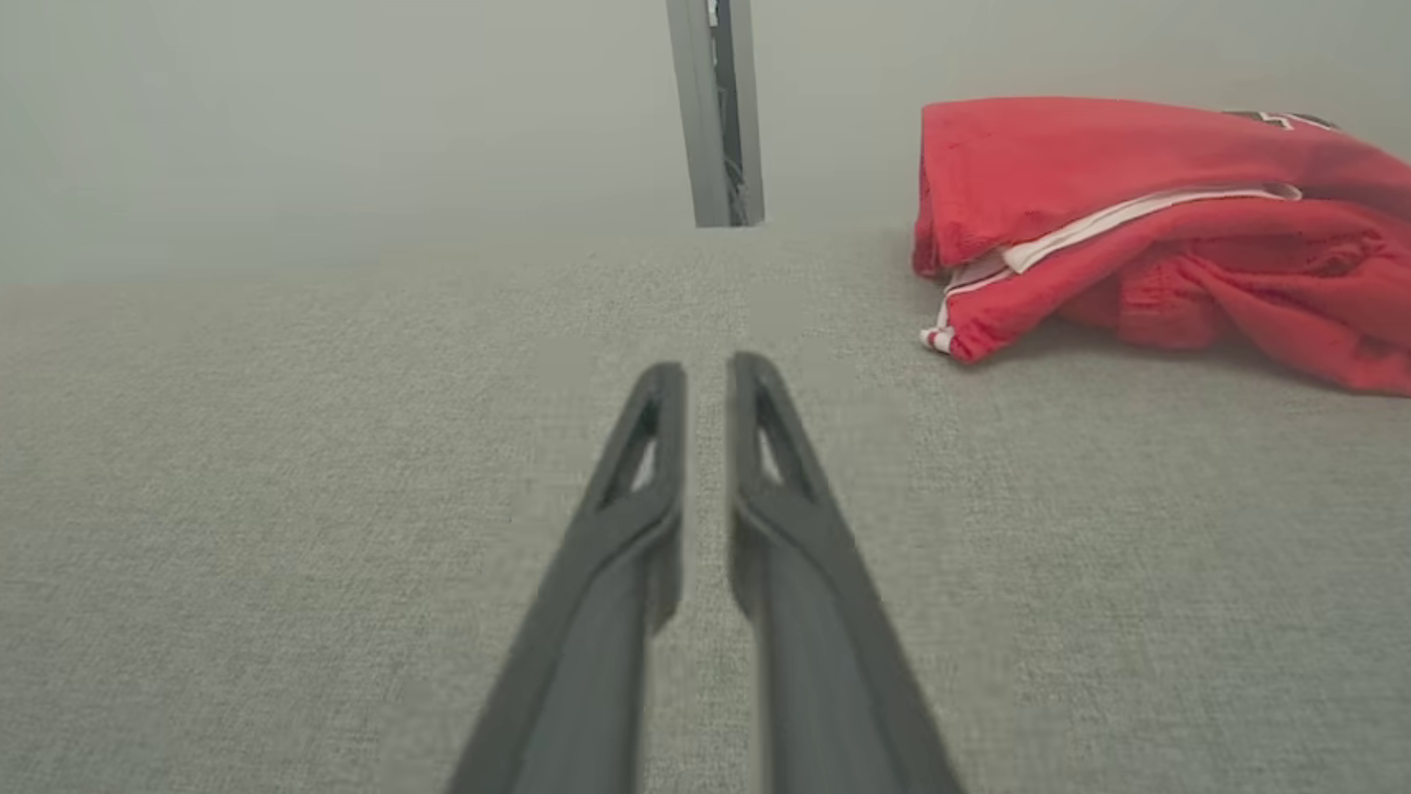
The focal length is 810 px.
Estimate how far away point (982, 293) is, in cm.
32.6
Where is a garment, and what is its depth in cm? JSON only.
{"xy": [1177, 228], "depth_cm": 29.9}
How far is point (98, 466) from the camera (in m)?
0.35
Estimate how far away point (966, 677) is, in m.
0.21
